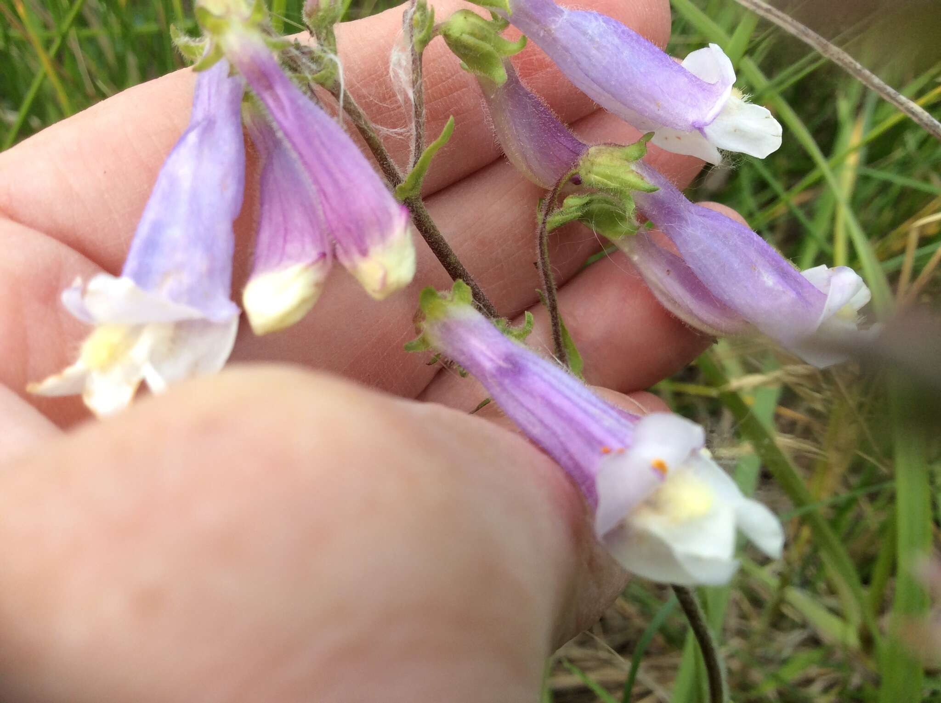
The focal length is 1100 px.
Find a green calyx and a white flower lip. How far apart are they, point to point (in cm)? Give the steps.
Green calyx: pixel (452, 308), depth ≈ 11.7 cm
White flower lip: pixel (135, 343), depth ≈ 10.2 cm
Gap across the image ≈ 2.9 cm
Depth gap = 11.7 - 10.2 = 1.5 cm
Total distance = √(gap across the image² + depth gap²) = √(2.9² + 1.5²) = 3.3 cm
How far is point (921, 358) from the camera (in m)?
0.083
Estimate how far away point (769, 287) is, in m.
0.129
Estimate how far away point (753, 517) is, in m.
0.099
